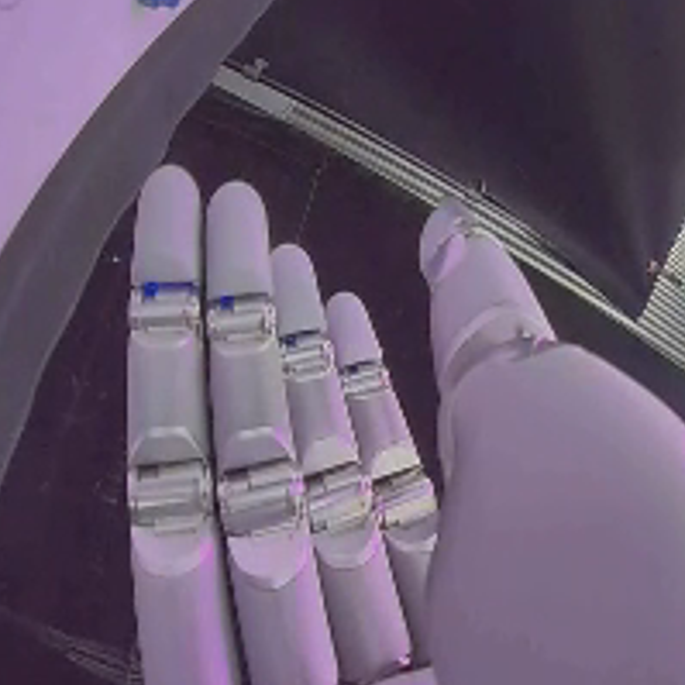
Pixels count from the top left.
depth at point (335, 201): 910 millimetres.
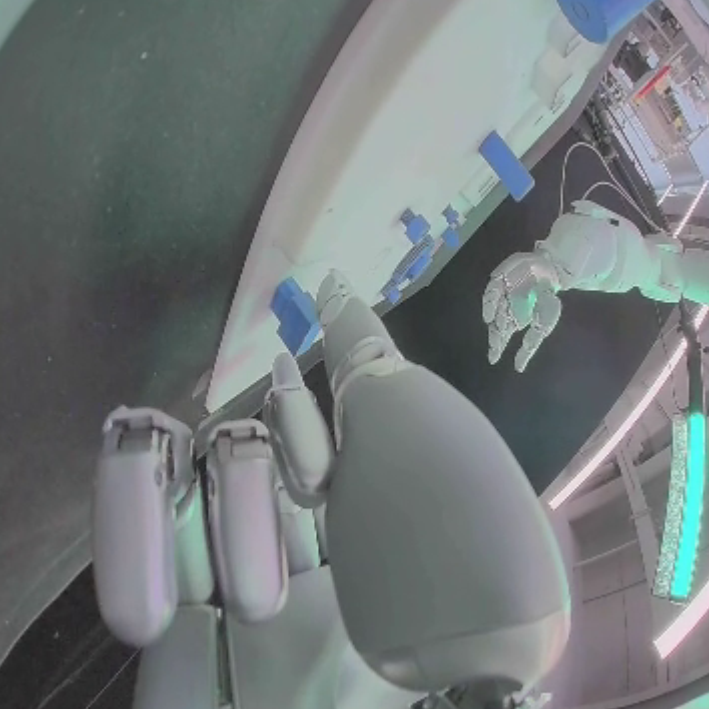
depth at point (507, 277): 341 millimetres.
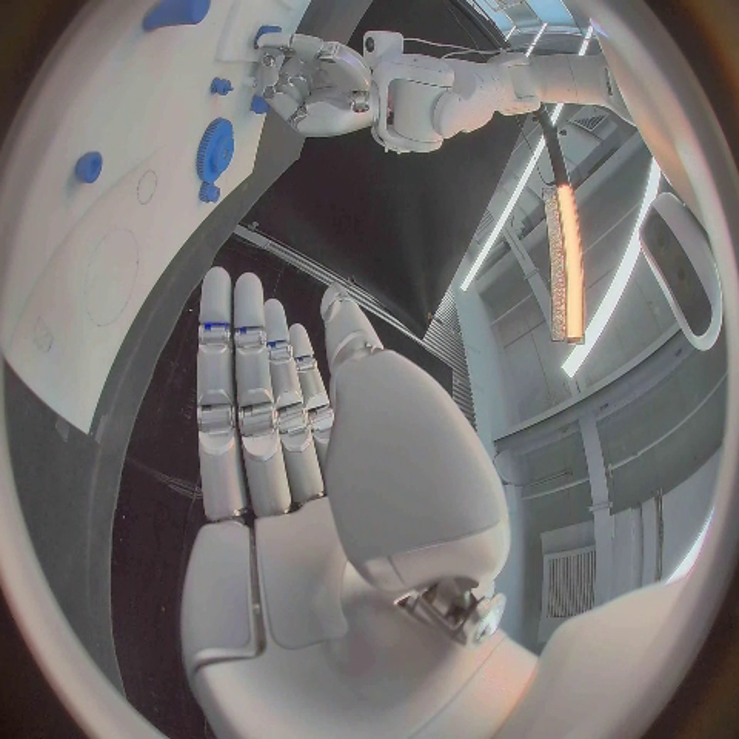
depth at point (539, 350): 2120 millimetres.
